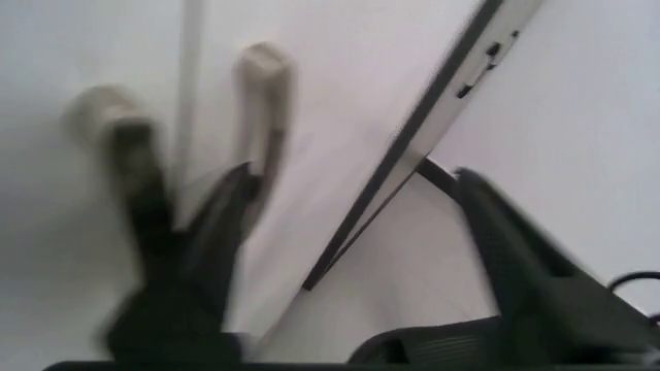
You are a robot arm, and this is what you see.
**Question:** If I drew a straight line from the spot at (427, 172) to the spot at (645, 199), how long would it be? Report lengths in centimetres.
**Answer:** 68.4

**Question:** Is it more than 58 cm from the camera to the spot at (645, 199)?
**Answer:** Yes

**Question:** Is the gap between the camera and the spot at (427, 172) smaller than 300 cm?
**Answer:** Yes

